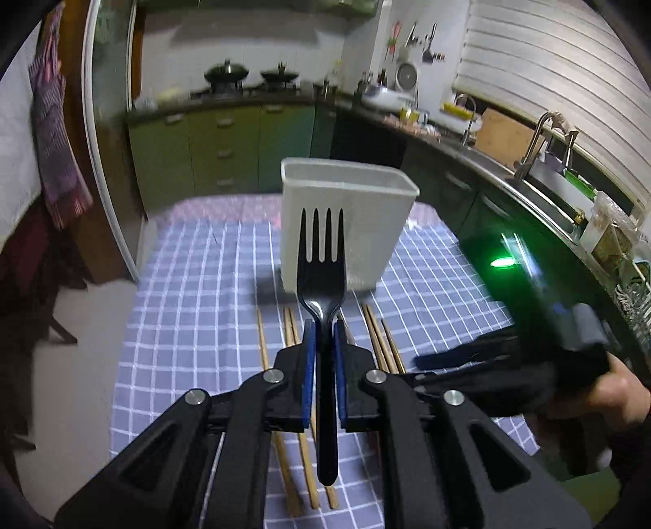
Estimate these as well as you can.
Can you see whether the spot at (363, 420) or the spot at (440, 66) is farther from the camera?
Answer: the spot at (440, 66)
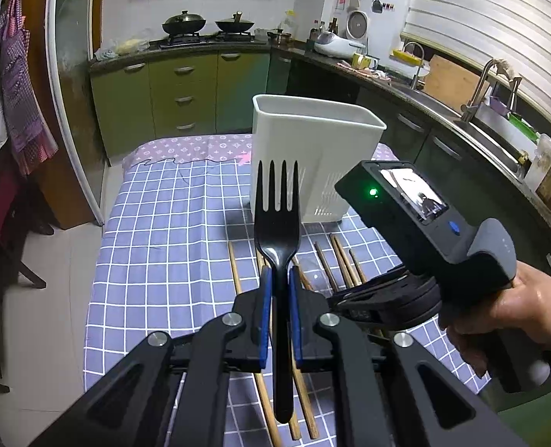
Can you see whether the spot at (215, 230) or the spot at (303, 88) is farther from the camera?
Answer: the spot at (303, 88)
